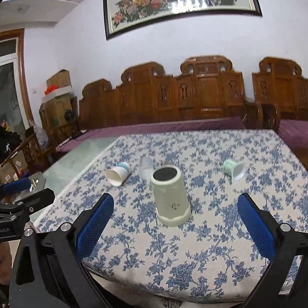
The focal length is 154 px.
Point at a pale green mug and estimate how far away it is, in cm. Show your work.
Position in the image: (171, 195)
Edges: (155, 198), (186, 192)
Span in pixels = sqrt((186 - 155)**2 + (198 - 192)**2) = 32 px
Physical span ~ 7.1 cm
Distance from the camera = focal length * physical span / span in pixels = 154 * 7.1 / 32 = 34.2 cm
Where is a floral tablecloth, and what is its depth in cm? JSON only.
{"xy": [226, 246], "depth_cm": 27.7}
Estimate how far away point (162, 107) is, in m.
1.56
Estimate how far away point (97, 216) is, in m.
0.09
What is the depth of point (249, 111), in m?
1.08
